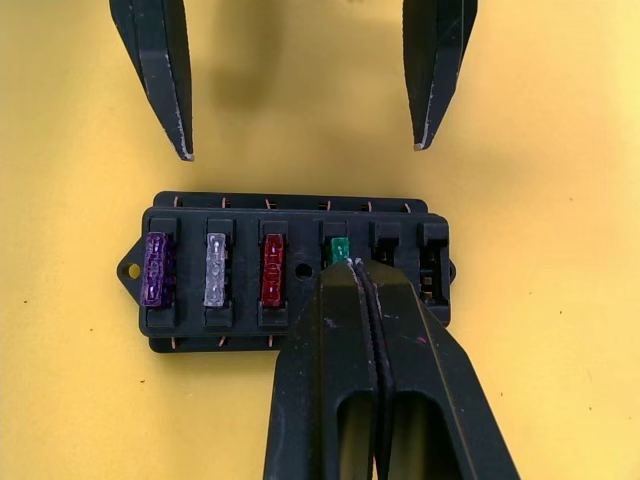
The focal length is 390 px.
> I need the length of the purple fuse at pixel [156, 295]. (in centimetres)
2.0 centimetres
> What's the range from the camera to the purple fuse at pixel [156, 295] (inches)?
3.9 inches
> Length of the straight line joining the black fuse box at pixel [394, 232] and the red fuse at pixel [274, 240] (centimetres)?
3.6 centimetres
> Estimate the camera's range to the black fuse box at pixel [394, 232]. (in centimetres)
11.6 centimetres
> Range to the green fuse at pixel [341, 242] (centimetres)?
11.3 centimetres
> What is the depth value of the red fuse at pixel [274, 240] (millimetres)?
110 millimetres
